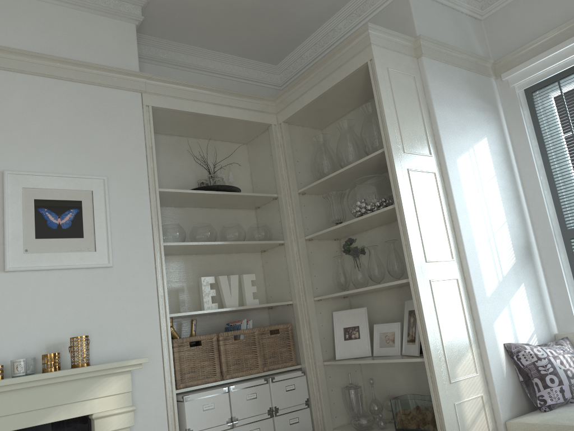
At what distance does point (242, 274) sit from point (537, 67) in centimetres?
240

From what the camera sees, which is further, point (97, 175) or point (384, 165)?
point (384, 165)

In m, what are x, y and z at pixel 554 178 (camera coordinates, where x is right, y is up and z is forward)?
(1.68, 0.23, 3.12)

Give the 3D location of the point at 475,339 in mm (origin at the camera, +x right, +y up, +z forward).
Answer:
(1011, -663, 2665)

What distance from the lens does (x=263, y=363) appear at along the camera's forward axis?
308 centimetres

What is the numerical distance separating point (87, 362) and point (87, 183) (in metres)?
0.92

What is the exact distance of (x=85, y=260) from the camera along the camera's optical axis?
2.53 m

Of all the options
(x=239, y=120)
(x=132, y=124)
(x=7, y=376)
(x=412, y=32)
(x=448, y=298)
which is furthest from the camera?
(x=239, y=120)

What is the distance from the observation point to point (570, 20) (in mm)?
3038

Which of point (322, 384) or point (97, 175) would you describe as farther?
point (322, 384)

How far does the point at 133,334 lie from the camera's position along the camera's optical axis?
259cm

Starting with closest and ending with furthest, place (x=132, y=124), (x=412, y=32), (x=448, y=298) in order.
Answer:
(x=448, y=298) → (x=132, y=124) → (x=412, y=32)

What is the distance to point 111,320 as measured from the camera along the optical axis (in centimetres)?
255

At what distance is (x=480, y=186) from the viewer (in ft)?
9.87

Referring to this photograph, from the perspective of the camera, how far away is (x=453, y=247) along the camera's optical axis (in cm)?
276

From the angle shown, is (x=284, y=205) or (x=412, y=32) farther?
(x=284, y=205)

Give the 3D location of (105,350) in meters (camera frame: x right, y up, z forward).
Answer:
(-0.91, -0.68, 2.49)

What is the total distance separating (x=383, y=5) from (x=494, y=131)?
110cm

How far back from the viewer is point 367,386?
3.31 metres

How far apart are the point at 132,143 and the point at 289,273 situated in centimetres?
129

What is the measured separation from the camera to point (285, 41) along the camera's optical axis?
380 centimetres

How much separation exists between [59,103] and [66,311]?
3.63ft

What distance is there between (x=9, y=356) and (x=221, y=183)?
1.55 meters
